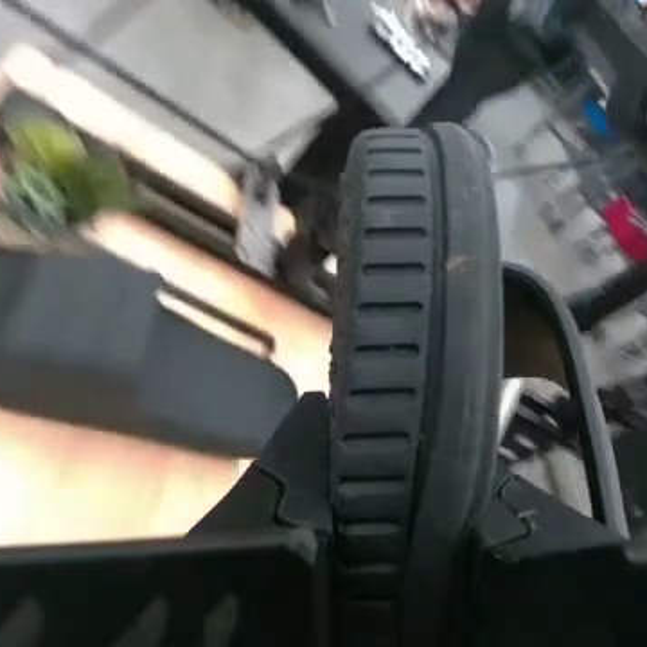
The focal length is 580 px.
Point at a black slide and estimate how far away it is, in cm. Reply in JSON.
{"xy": [44, 333], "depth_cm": 28.8}
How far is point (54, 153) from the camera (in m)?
0.526
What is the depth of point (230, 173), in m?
0.842
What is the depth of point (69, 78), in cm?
71.1
